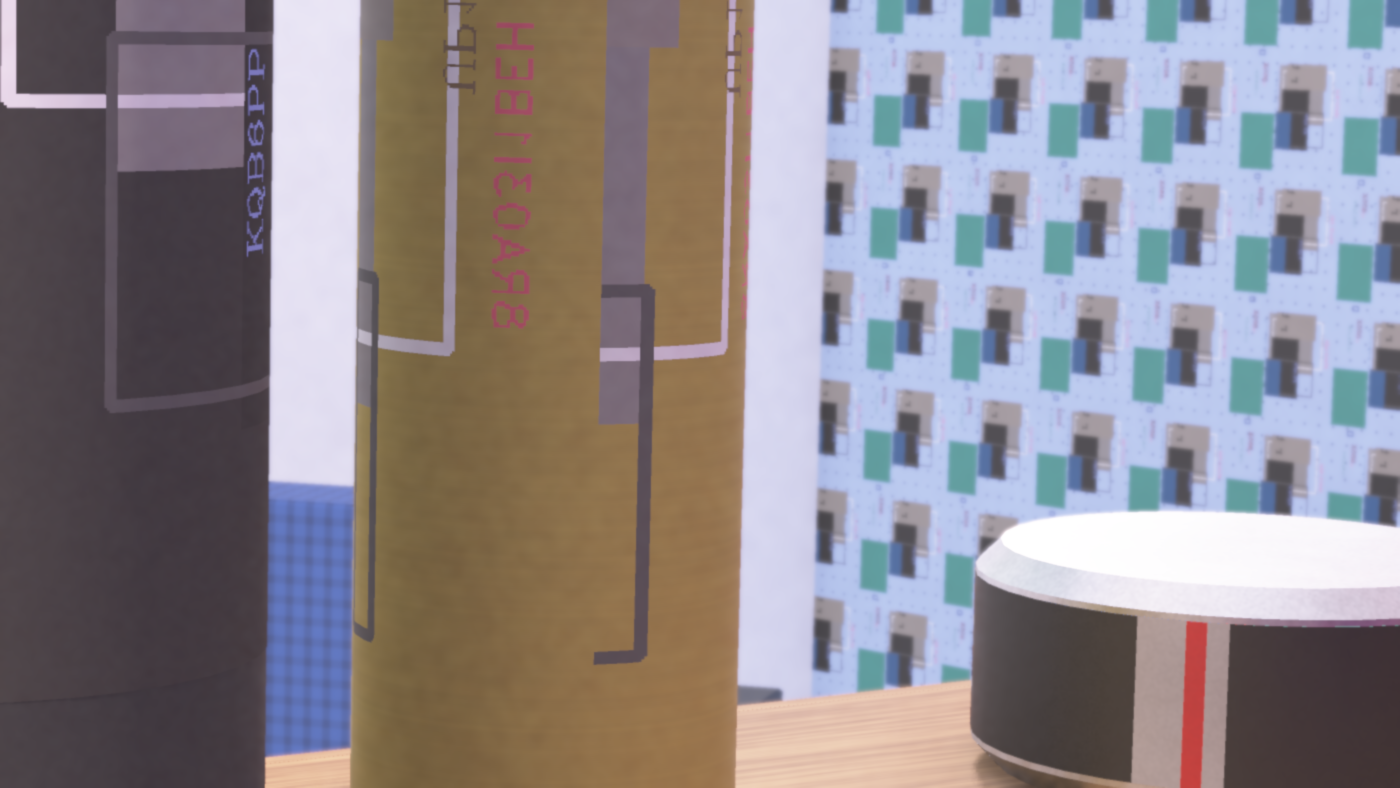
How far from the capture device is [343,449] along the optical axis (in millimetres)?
4480

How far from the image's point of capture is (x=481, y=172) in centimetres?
45.6

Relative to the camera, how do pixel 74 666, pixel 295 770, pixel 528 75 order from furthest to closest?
pixel 295 770 > pixel 528 75 > pixel 74 666

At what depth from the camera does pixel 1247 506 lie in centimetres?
458.9

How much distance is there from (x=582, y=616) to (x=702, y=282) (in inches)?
1.83

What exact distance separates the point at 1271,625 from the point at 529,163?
0.449 ft

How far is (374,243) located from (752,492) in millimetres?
4561

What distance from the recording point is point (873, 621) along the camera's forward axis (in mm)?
5061

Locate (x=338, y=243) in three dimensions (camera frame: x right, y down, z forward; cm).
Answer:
(-45.3, -18.8, 444.3)

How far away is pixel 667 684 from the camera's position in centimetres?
46.8

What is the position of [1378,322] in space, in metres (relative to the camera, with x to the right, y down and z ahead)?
(0.847, -0.089, 4.430)

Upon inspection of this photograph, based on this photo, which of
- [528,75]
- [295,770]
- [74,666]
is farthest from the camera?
[295,770]

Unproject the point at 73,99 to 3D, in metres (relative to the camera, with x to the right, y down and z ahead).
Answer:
(-0.068, -0.032, 0.386)

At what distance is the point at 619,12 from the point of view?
454mm

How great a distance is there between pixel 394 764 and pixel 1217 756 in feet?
0.412

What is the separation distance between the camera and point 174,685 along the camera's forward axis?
0.402 metres

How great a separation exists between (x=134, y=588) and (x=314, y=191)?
4.042 m

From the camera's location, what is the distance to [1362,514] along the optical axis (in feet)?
14.649

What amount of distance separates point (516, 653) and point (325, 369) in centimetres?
401.1

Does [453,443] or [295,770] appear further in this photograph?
[295,770]

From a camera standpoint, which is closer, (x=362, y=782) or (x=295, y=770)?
(x=362, y=782)

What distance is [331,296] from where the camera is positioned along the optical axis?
14.576 ft

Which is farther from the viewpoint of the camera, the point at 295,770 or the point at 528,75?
the point at 295,770
